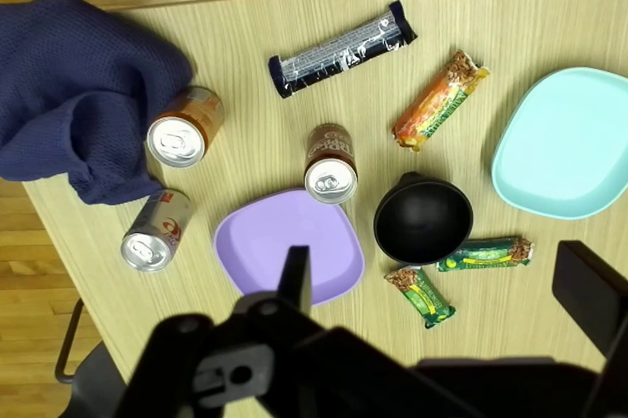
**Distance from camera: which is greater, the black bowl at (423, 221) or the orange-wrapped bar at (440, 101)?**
The black bowl is further.

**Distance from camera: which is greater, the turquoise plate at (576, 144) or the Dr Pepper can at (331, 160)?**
The turquoise plate is further.

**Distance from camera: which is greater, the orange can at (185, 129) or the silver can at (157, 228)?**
The silver can is further.

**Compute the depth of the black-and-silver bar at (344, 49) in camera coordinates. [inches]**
Roughly 19.1 inches from the viewpoint.

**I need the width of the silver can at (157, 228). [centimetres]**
Around 5.4 centimetres, I'd say.

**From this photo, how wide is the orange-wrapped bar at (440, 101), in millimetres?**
About 41 millimetres, judging by the image.

